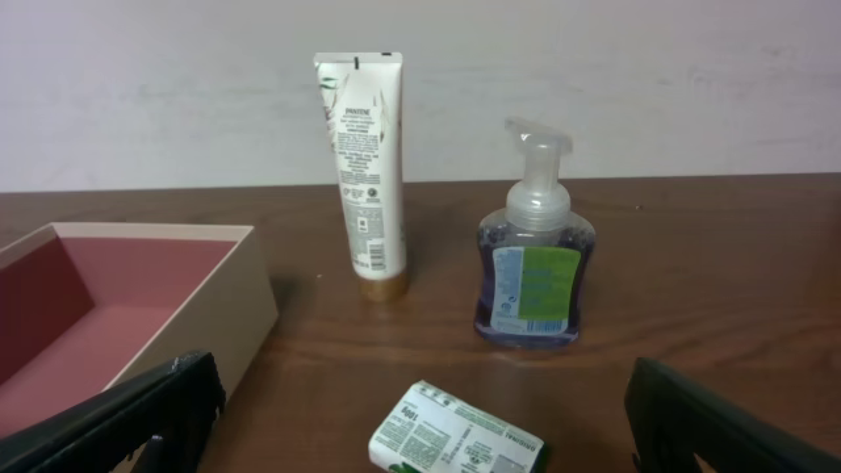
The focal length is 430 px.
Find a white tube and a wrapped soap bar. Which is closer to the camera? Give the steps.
White tube: at (364, 163), depth ≈ 33.1 cm
Wrapped soap bar: at (459, 434), depth ≈ 24.0 cm
Compare the depths: 24.0 < 33.1
Closer to the camera: wrapped soap bar
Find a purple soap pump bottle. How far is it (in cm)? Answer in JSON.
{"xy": [528, 268], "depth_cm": 28.9}
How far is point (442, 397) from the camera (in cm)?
26.2
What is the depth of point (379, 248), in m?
0.365
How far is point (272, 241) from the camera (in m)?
0.497
